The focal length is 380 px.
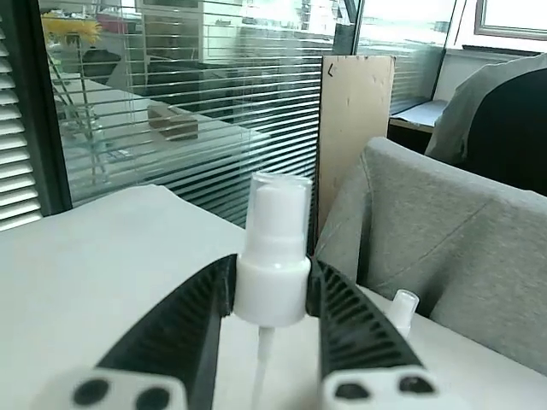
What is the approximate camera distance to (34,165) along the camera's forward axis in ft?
2.057

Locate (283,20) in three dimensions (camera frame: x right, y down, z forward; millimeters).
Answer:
(10, -484, 1015)

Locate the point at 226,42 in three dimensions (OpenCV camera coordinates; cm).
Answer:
(-12.2, -37.9, 89.8)

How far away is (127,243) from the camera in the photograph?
0.615m

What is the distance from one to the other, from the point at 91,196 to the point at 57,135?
15.1 centimetres

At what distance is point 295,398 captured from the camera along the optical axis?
40.7cm

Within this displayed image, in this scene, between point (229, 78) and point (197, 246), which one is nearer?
point (197, 246)

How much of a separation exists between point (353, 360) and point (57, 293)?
528 mm

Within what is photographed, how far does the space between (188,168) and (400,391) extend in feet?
2.950

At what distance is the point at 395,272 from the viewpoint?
22.86 inches

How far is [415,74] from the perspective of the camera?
5.852 ft

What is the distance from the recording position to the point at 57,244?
1.945 ft

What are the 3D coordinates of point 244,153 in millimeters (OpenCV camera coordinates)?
(-98, -144, 1066)

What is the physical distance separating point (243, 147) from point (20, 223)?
0.564 m

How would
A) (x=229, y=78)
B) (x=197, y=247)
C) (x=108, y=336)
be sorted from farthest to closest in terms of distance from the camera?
1. (x=229, y=78)
2. (x=197, y=247)
3. (x=108, y=336)

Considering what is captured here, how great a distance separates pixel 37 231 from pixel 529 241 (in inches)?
27.30

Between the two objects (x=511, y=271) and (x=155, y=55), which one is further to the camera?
(x=155, y=55)

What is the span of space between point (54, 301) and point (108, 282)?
6.8 centimetres

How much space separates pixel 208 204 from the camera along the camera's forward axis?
40.28 inches

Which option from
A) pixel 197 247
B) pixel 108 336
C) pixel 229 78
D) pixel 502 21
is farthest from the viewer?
pixel 502 21

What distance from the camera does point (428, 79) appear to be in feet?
6.341

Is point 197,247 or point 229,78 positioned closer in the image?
point 197,247

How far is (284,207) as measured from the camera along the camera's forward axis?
0.125m
